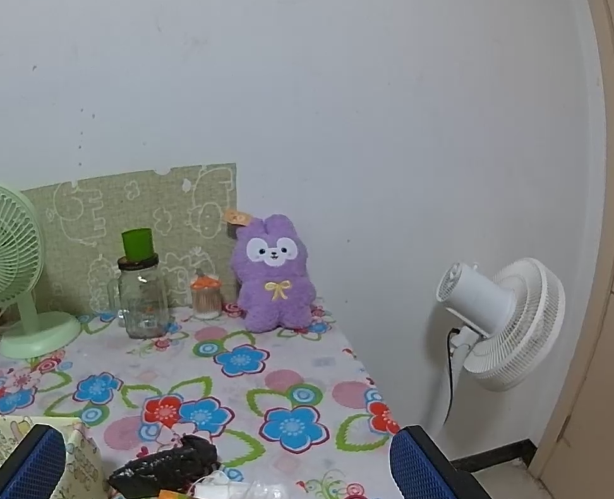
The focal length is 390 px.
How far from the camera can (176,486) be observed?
0.303 m

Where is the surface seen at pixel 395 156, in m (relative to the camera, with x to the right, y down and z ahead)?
(0.193, -0.201, 0.810)

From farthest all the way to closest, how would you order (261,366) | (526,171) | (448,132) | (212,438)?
(526,171), (448,132), (261,366), (212,438)

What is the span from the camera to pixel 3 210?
1.482ft

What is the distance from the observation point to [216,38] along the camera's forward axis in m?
0.672

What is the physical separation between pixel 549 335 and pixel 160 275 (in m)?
0.730

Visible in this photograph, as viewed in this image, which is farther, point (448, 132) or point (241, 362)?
point (448, 132)

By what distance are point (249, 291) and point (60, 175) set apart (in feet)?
1.473

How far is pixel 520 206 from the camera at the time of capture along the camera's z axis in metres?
0.913

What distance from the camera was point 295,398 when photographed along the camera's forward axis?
48.1 centimetres

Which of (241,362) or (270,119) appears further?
(270,119)

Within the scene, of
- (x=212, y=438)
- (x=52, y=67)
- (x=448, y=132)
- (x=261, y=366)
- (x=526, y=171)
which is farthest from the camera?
(x=526, y=171)

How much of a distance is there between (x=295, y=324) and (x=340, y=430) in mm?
271

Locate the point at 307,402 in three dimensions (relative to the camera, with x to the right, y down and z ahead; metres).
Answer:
(0.005, 0.195, 0.475)

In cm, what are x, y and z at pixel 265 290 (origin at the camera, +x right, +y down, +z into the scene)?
(-7.1, 7.1, 66.5)

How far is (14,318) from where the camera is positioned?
685mm

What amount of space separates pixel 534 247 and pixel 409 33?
627 millimetres

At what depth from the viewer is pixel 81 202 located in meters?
0.682

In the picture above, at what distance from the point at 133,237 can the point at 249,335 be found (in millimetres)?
260

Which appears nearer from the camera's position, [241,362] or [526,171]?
[241,362]

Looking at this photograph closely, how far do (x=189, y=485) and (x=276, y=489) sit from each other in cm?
8.7

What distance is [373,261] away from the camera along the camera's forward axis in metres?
0.854

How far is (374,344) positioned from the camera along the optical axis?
2.974 feet
